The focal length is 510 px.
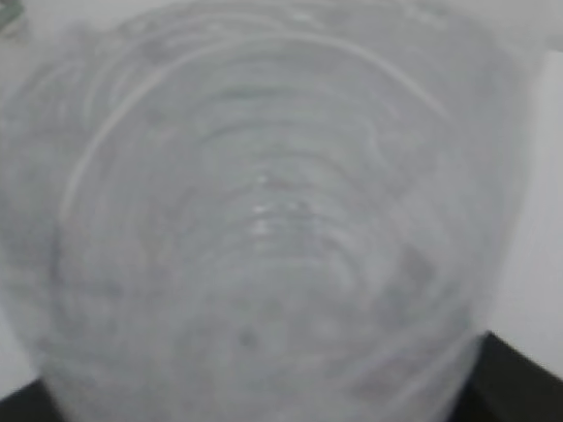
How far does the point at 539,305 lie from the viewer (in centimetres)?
20.3

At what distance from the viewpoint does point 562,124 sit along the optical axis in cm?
28.4

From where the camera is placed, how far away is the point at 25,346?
223 millimetres

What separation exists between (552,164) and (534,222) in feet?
0.150

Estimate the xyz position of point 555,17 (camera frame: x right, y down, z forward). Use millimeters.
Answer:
(191, -135, 343)

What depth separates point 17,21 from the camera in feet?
1.261

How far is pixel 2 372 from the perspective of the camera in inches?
8.45

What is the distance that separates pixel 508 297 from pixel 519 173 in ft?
0.266

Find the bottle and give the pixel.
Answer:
(263,229)

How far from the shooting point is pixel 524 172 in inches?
10.24

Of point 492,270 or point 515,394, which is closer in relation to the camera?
point 515,394

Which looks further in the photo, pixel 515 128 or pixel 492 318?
pixel 515 128

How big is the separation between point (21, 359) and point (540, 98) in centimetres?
30.9

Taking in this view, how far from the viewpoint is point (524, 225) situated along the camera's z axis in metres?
0.235

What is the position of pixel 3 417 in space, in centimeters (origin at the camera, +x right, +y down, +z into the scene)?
(-3.5, 2.6, 6.6)

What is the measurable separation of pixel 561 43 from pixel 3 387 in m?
0.390

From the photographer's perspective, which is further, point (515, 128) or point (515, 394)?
point (515, 128)

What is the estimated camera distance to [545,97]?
0.305 m
